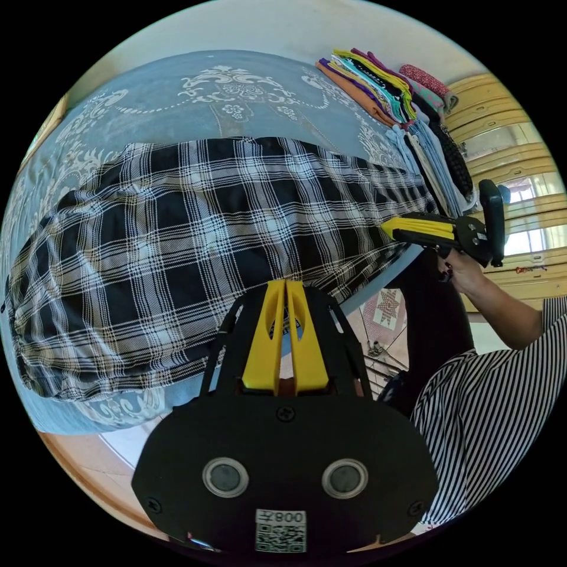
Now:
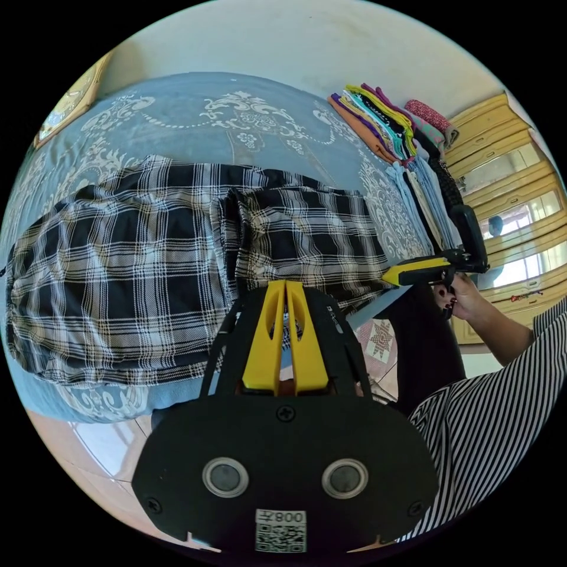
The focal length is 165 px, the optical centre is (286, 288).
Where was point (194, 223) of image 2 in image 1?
[185, 206]
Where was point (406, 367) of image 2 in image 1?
[415, 336]
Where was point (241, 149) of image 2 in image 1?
[228, 121]
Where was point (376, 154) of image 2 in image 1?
[374, 117]
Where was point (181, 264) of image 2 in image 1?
[178, 254]
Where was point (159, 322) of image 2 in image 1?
[165, 319]
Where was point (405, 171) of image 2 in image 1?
[406, 134]
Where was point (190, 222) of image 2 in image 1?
[181, 206]
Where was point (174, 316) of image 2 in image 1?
[179, 310]
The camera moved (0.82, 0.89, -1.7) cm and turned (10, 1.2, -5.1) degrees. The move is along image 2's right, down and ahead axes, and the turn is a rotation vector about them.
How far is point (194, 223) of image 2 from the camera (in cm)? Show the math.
In image 1: (185, 206)
Lens distortion: too large to triangulate
Depth by eye ≈ 22.8 cm
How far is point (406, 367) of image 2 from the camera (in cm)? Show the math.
In image 1: (415, 336)
Lens distortion: too large to triangulate
Depth by eye ≈ 43.5 cm
